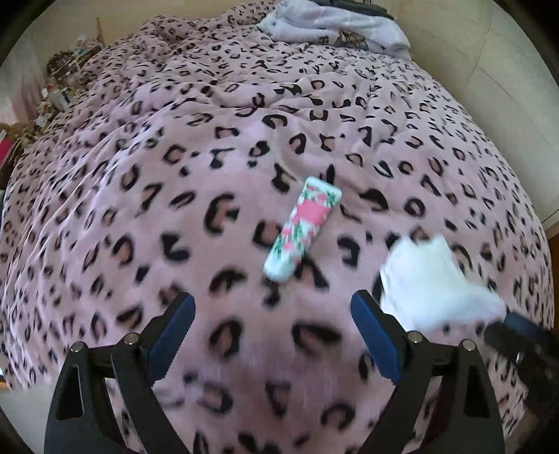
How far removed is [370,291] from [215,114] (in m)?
0.304

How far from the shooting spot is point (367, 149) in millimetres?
244

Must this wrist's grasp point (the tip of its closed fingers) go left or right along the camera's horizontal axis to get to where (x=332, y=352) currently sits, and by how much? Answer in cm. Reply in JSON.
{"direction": "right", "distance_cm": 4.9}

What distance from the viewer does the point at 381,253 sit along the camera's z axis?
0.604ft

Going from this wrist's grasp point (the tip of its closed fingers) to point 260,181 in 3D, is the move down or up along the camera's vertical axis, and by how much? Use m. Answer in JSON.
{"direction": "up", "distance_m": 0.088}

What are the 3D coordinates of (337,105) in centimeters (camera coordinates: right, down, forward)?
(10.2, -20.6, 29.2)

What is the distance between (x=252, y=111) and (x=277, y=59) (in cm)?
30.0

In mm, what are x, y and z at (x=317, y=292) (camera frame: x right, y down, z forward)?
(38, 51, 179)

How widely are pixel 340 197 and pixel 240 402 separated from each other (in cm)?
20.8

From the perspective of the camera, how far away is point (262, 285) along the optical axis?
0.183 metres

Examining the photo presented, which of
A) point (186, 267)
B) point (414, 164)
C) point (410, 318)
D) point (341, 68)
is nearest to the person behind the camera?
point (410, 318)

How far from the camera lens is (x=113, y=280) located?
180mm

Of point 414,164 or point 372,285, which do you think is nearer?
point 372,285

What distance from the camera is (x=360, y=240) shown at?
190 mm

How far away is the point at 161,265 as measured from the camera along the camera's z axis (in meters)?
0.187

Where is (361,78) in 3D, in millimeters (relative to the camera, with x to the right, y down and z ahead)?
(180, -321, 332)

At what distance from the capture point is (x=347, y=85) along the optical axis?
0.310m

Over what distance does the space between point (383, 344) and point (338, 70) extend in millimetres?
517

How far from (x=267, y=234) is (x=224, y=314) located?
8.2 cm

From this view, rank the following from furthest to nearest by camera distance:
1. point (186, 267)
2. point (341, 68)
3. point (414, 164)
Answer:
point (341, 68) → point (414, 164) → point (186, 267)

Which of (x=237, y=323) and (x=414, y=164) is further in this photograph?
(x=414, y=164)

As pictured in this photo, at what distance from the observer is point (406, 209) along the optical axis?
210mm

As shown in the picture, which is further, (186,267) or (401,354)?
(186,267)

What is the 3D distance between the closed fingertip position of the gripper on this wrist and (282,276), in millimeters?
49

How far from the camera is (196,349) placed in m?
0.154

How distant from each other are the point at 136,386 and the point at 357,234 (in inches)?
7.78

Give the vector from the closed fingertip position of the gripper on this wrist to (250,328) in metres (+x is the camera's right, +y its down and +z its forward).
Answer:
(-0.019, 0.043, 0.033)
